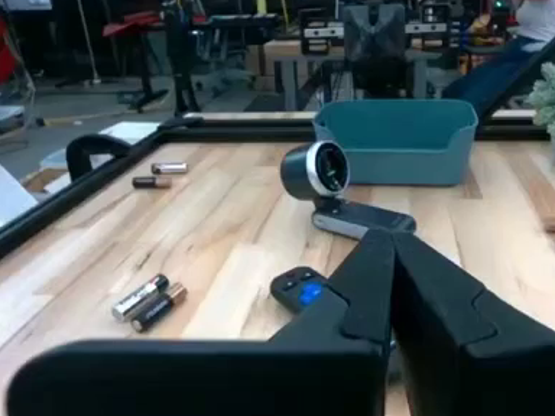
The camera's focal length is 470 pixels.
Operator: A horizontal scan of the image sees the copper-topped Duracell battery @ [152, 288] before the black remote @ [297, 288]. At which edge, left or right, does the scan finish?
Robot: right
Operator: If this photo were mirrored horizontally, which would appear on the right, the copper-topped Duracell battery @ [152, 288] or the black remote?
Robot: the copper-topped Duracell battery
